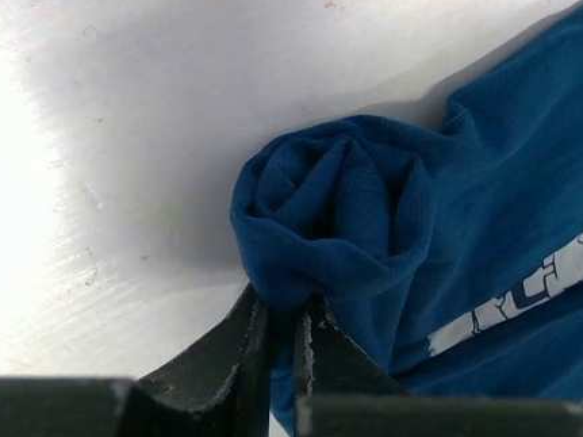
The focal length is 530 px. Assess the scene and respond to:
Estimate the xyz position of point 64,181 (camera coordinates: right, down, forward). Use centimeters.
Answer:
(-5.1, -0.8, 12.2)

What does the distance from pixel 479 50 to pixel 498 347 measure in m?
0.12

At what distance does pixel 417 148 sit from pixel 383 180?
0.47 inches

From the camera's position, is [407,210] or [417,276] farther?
[417,276]

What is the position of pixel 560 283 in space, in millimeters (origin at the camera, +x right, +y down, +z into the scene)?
(107, 26, 206)

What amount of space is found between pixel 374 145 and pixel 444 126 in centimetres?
2.0

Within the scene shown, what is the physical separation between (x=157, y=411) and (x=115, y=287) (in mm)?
109

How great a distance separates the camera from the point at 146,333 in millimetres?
156

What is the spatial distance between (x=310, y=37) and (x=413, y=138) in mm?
36

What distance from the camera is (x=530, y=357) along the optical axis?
22.4 centimetres

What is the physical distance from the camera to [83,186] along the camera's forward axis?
4.87 inches

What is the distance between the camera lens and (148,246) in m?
0.14

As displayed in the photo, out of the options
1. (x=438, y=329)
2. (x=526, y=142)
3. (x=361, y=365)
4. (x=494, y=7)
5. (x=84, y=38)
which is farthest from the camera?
(x=438, y=329)

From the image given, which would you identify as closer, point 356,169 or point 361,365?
point 361,365

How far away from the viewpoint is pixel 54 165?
11.9 cm

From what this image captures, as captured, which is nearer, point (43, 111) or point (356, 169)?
point (43, 111)

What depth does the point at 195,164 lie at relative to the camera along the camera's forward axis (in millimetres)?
130

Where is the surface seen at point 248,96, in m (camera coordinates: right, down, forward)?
(-0.010, -0.028, 0.124)

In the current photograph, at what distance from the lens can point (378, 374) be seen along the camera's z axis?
0.268 feet

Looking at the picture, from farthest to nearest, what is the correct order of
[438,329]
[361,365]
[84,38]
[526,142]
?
[438,329], [526,142], [84,38], [361,365]

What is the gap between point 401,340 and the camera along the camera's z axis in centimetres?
17.9

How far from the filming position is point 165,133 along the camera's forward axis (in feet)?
0.40

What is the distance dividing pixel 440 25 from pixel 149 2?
0.227 ft
